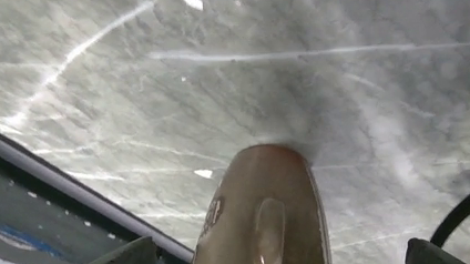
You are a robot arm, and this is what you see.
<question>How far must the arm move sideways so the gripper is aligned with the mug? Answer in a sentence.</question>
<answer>I'd say 0.008 m to the left.</answer>
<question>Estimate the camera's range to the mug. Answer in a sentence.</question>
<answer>The mug sits about 0.160 m away.</answer>
